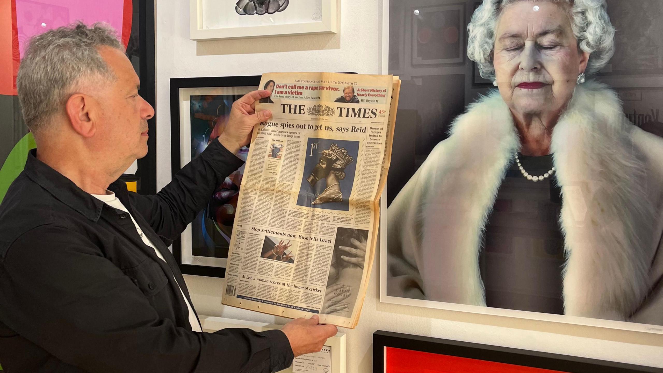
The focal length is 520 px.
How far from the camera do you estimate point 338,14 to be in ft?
3.69

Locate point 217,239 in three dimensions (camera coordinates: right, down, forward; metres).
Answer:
(-0.28, 0.13, 1.27)

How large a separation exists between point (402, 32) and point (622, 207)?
542mm

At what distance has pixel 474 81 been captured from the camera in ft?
3.39

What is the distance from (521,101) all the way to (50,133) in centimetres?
84

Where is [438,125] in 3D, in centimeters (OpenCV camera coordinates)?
(22, -13, 107)

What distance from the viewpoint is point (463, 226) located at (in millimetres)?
1057

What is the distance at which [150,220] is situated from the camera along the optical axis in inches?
43.9

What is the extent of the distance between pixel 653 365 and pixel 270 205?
0.79 meters

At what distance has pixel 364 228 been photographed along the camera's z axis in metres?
0.98

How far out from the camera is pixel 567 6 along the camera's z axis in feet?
3.13

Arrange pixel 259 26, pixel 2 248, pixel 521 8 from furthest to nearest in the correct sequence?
pixel 259 26 → pixel 521 8 → pixel 2 248

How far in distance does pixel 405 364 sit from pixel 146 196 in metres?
0.67

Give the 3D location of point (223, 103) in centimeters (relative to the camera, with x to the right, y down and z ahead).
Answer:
(-26, -20, 123)

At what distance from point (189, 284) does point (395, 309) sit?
544mm

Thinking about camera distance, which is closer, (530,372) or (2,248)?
(2,248)

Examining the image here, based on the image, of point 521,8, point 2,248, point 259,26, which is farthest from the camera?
point 259,26

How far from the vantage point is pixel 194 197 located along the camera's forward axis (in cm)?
116

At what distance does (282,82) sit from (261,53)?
7.3 inches

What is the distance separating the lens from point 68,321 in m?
0.71

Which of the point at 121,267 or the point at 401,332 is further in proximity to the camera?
the point at 401,332

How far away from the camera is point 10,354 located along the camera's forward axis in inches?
30.6
